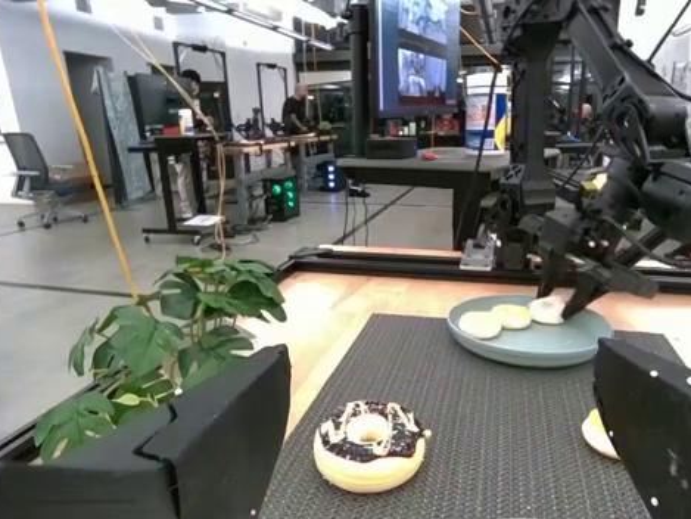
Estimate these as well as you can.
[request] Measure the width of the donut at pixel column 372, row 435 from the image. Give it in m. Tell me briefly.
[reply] The width of the donut at pixel column 372, row 435 is 0.08m.
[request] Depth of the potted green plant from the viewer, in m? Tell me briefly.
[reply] The potted green plant sits 0.35m from the camera.
